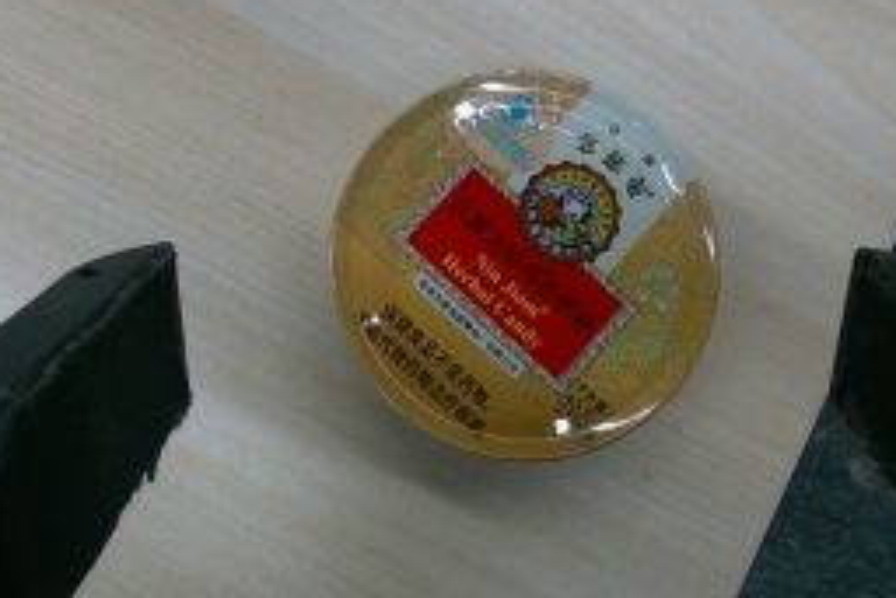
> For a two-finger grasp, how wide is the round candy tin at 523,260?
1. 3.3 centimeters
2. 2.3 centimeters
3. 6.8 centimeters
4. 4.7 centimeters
3
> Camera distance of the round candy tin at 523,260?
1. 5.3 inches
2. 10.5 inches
1
